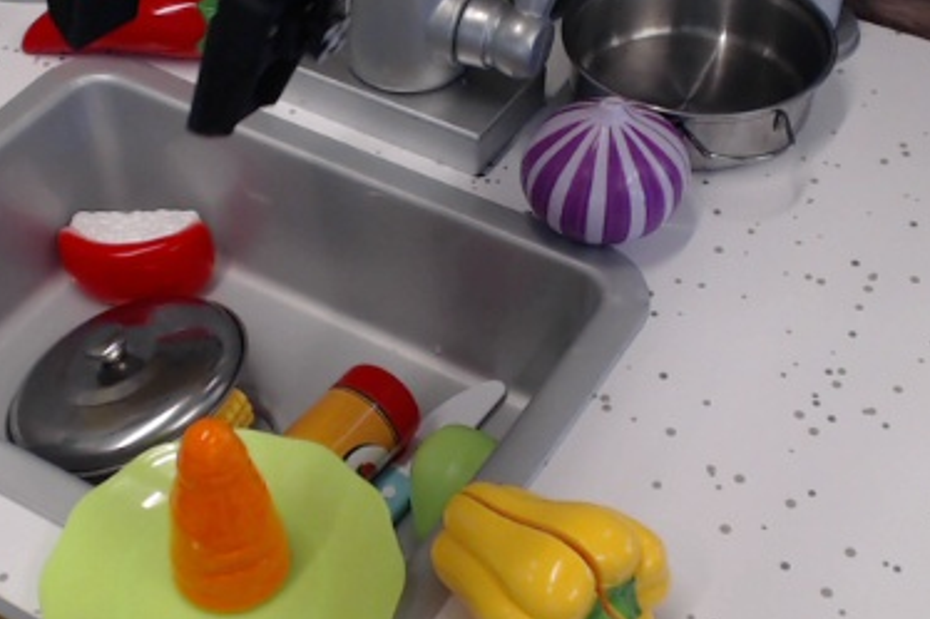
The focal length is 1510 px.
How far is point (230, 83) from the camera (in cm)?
38.5
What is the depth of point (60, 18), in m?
0.409
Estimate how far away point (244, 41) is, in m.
0.373
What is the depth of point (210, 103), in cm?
39.3
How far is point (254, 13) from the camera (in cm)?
36.7
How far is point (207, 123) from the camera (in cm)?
39.9
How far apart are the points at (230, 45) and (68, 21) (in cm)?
5.9
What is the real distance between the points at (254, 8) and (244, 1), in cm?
0.3
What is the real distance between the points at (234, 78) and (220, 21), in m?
0.015
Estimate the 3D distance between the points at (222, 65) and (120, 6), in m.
0.062
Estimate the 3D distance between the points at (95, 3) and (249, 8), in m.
0.070
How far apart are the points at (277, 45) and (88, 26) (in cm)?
6.9
